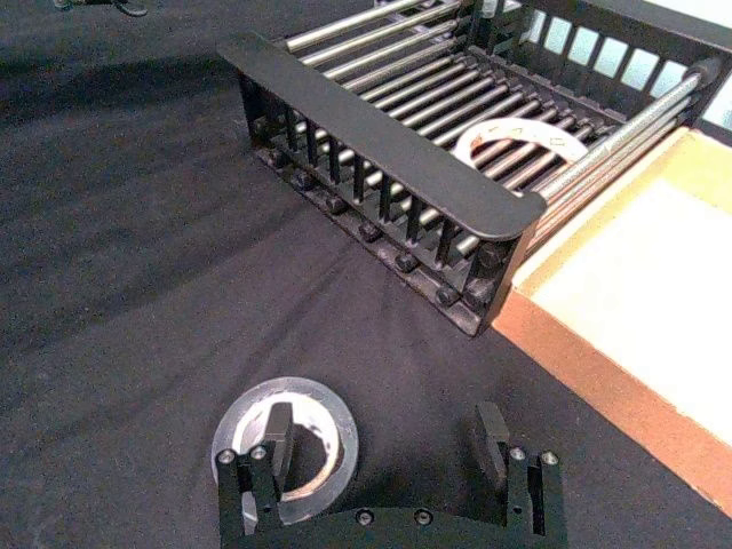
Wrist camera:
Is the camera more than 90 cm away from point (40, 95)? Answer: no
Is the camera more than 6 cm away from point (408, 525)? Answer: yes
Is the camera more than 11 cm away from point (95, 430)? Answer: yes
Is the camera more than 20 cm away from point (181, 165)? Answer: yes
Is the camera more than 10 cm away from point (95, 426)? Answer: yes
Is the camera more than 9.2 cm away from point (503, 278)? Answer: yes
